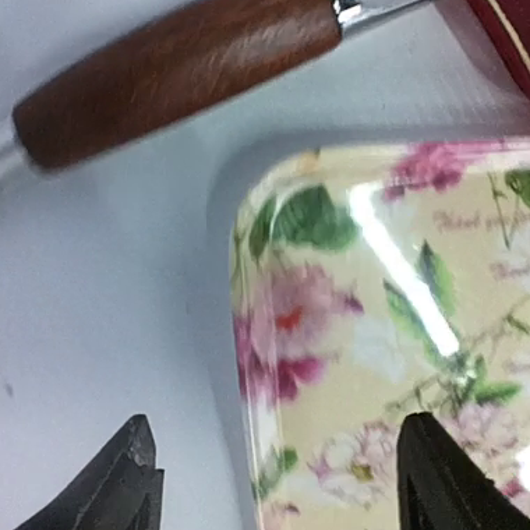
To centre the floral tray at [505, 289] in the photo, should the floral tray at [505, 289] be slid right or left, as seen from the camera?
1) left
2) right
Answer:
1
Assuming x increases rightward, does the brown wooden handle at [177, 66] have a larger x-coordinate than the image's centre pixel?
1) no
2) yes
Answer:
1
